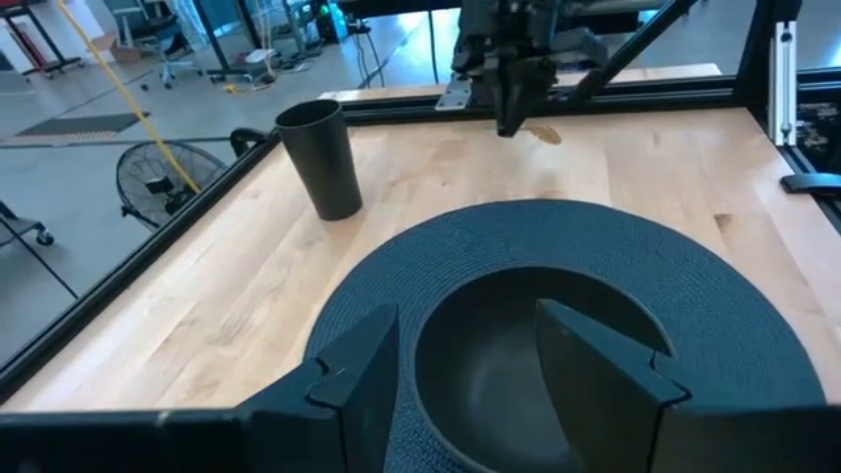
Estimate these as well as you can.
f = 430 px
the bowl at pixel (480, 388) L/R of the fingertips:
Right
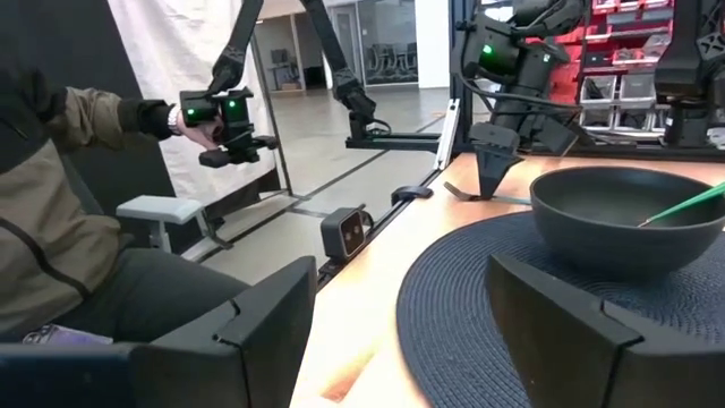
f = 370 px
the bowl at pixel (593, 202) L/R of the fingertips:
Right
